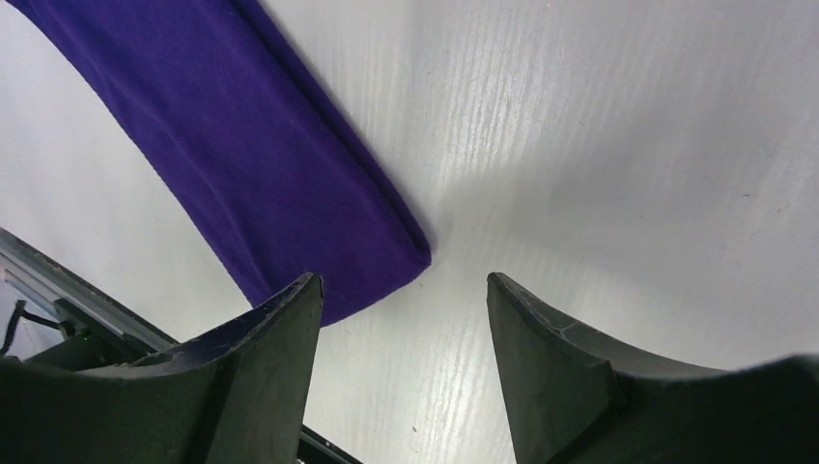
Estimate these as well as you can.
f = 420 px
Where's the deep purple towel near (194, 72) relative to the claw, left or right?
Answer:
Left.
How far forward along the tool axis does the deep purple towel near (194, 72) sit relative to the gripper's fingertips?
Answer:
5.1 inches.
